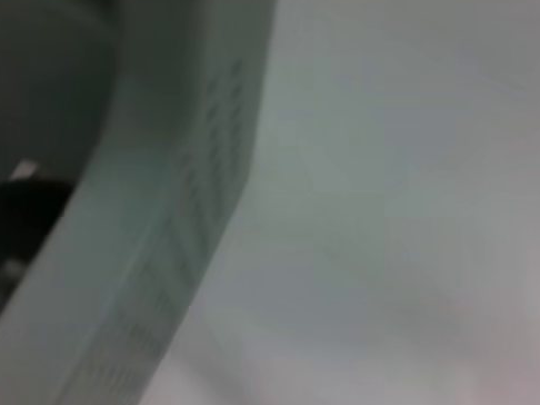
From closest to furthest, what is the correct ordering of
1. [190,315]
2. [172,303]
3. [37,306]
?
[37,306] < [172,303] < [190,315]

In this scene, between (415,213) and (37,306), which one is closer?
(37,306)

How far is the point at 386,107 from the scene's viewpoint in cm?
24.8

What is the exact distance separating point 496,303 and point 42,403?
188 mm

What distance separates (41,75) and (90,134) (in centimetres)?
2.9

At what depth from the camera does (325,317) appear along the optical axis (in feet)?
0.744

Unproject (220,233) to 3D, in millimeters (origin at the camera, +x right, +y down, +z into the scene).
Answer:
(-16, 10, 219)

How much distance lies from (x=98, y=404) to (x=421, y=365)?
0.122 m

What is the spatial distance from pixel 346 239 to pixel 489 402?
6.8 cm

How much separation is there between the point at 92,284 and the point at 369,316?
16.4cm

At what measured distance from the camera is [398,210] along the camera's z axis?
0.238 m

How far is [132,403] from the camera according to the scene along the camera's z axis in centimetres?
19.8

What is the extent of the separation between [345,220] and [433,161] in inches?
1.52

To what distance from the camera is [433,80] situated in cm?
25.1

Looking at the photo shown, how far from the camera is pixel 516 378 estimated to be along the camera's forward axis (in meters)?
0.225

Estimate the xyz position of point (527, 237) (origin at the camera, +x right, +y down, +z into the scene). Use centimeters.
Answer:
(8.7, 1.2, 23.8)

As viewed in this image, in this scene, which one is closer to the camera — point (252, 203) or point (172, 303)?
point (172, 303)

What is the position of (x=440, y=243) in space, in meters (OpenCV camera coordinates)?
(0.058, 0.014, 0.236)

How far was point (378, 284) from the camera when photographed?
0.231 metres

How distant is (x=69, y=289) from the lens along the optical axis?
75mm

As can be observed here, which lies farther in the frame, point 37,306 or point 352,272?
point 352,272

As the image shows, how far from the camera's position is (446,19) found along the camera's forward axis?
25.8cm

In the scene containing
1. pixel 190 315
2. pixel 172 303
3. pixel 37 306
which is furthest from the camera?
pixel 190 315
